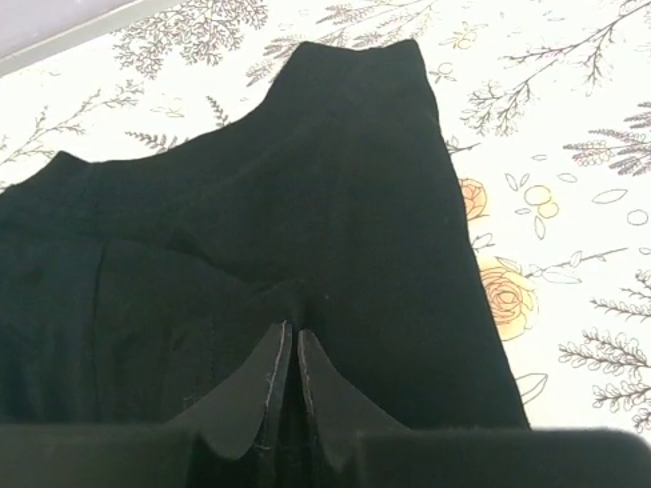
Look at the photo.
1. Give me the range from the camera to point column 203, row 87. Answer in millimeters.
Approximately 242mm
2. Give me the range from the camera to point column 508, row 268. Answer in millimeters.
Approximately 186mm
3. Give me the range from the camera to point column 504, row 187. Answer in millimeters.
Approximately 195mm
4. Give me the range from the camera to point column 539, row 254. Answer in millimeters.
Approximately 185mm
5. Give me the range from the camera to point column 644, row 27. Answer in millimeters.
Approximately 202mm
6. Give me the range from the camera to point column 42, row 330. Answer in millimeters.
Approximately 206mm
